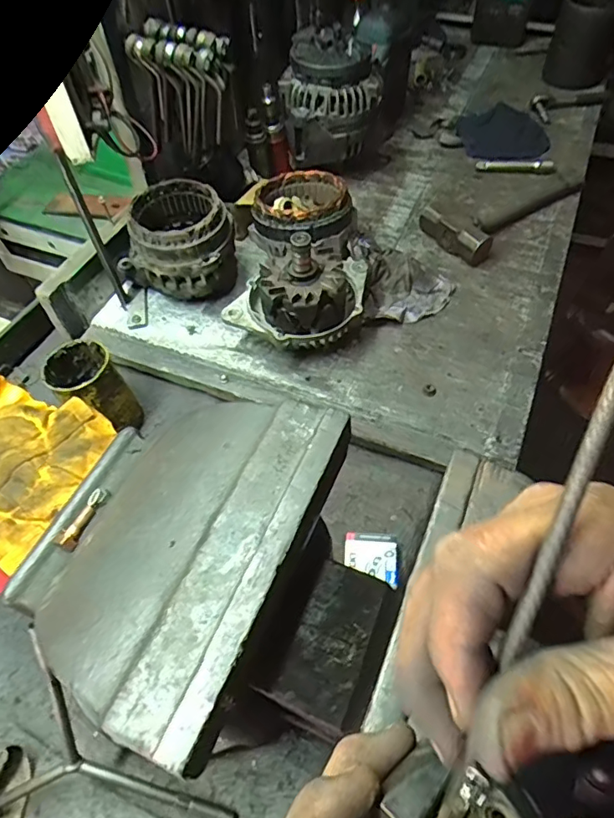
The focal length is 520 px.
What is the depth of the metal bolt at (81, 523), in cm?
37.0
